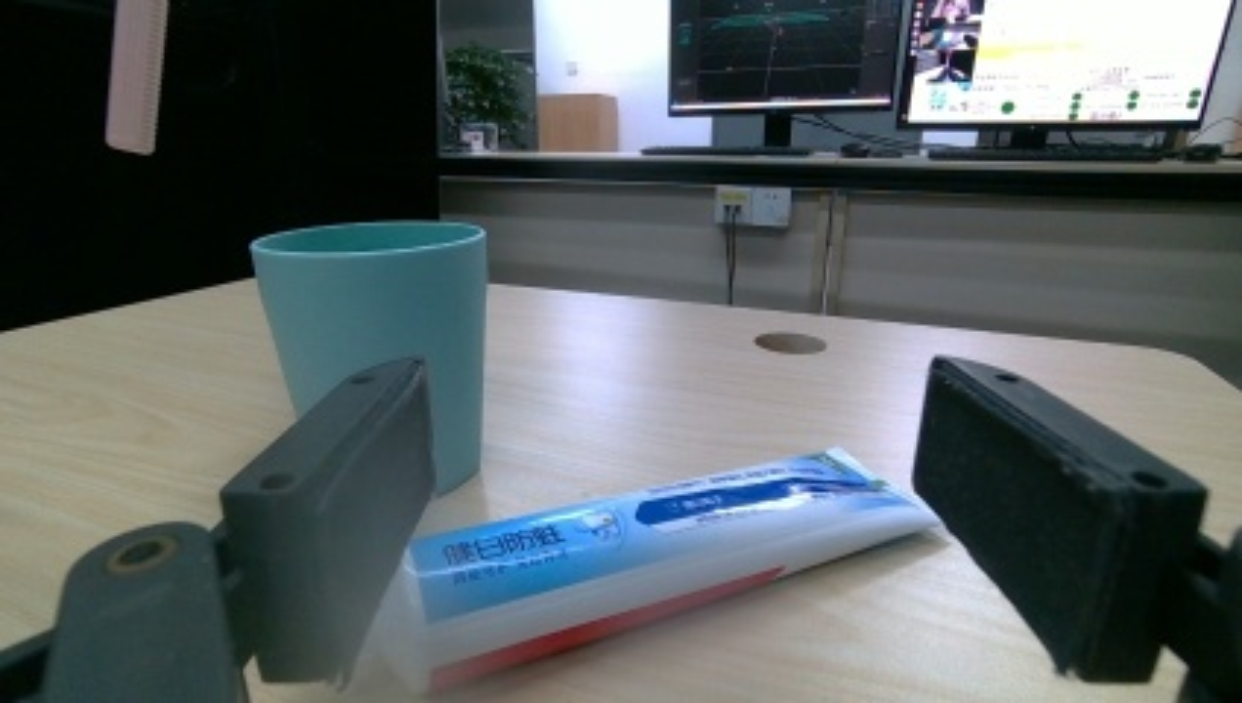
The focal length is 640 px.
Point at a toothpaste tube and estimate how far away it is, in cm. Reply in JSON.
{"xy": [519, 587], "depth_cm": 16.1}
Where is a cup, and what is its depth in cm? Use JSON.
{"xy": [373, 285], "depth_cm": 21.1}
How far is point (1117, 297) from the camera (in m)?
1.271
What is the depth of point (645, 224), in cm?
157.0
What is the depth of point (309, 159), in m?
1.347
